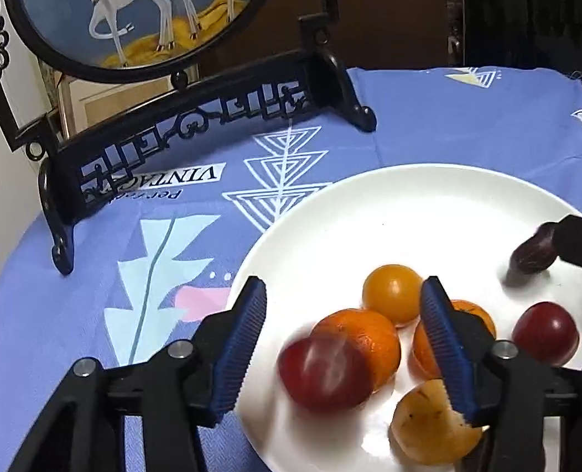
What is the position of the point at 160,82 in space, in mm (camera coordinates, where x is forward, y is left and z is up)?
(1019, 464, 506)

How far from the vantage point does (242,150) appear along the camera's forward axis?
39.0 centimetres

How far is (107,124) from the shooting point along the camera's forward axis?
0.309m

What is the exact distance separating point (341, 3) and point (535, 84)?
700 mm

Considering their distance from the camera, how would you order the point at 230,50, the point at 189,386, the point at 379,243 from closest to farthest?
the point at 189,386 → the point at 379,243 → the point at 230,50

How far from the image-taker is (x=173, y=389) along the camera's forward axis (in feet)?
0.225

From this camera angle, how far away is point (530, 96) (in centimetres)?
37.0

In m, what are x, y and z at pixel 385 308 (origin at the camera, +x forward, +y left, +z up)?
(0.172, -0.049, -0.039)

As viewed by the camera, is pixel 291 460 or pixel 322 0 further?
pixel 322 0

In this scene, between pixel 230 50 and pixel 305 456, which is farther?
pixel 230 50

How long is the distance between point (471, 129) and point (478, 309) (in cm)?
27.7

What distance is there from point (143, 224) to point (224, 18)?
0.737 feet

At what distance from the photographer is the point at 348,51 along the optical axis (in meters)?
0.951

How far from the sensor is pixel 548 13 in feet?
2.172

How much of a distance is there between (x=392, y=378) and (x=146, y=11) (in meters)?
0.366

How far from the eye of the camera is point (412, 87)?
446mm

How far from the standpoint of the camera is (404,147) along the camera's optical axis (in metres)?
0.338

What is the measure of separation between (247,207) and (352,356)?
7.74 inches

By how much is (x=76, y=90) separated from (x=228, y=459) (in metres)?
1.362

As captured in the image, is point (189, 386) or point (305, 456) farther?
point (305, 456)

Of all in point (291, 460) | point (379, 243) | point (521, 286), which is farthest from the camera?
point (379, 243)

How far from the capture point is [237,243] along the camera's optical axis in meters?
0.277

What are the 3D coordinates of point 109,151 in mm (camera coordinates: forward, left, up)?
(327, 202, 85)
